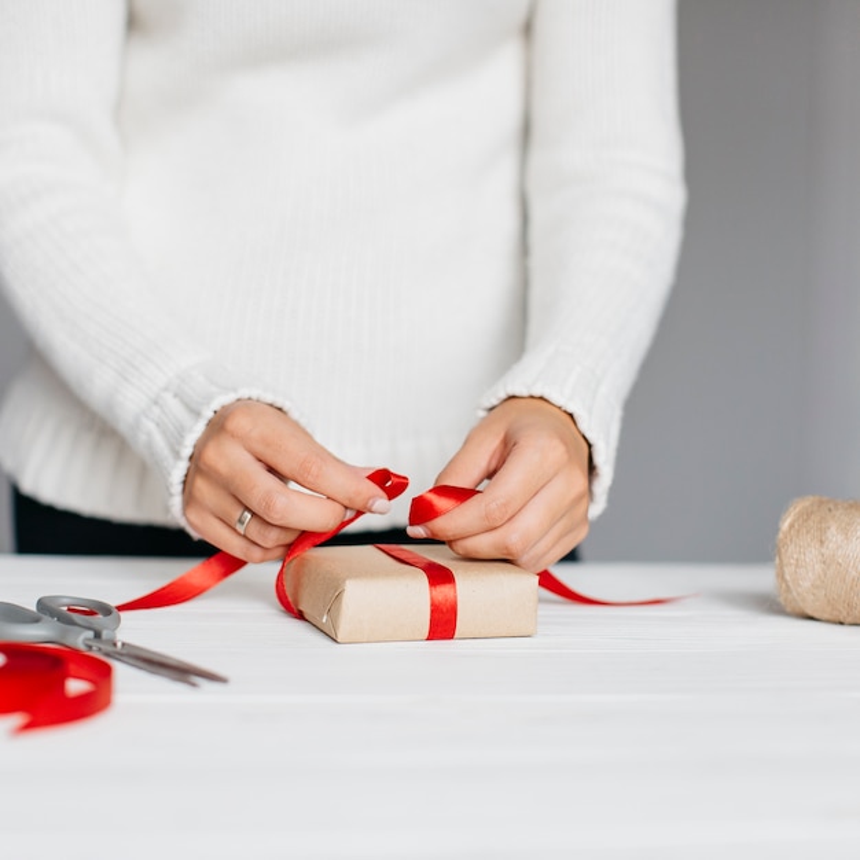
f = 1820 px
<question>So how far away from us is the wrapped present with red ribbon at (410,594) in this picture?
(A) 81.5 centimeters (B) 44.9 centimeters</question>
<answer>(A) 81.5 centimeters</answer>
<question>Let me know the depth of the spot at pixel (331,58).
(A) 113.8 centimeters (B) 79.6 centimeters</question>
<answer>(A) 113.8 centimeters</answer>
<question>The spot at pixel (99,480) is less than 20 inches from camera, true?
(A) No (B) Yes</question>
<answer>(A) No</answer>
